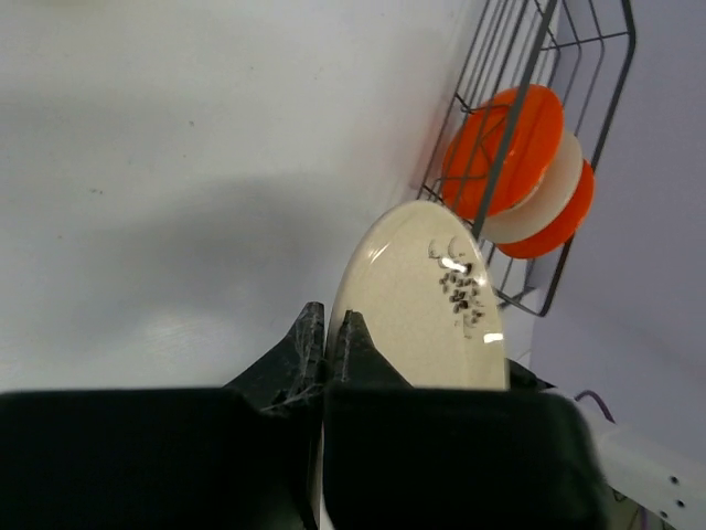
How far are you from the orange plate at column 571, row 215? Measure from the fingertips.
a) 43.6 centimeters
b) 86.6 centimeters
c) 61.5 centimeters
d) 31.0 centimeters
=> a) 43.6 centimeters
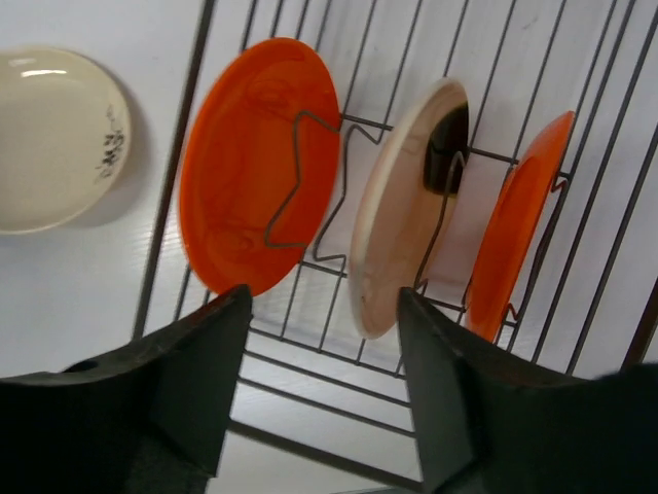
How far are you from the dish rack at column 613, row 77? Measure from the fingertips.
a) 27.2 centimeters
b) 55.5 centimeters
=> a) 27.2 centimeters
